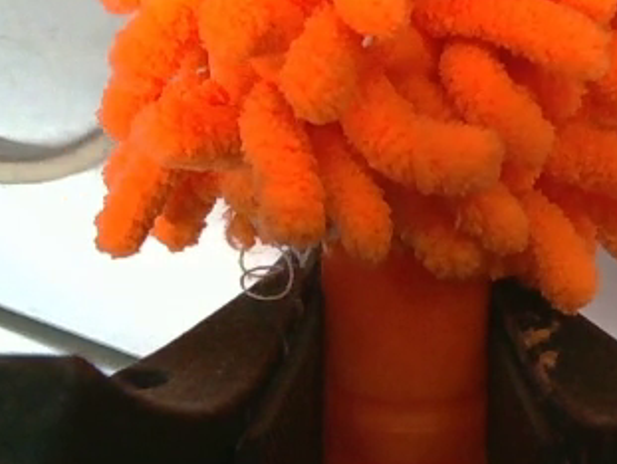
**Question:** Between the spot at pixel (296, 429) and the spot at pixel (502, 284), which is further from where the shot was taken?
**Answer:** the spot at pixel (502, 284)

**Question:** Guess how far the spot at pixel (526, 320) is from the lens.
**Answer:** 0.096m

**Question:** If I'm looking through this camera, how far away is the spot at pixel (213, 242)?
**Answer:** 0.236m

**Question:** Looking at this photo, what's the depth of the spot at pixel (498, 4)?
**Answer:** 0.091m

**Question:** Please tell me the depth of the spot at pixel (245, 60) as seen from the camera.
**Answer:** 0.094m

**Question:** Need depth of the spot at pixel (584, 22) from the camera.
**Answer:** 0.089m

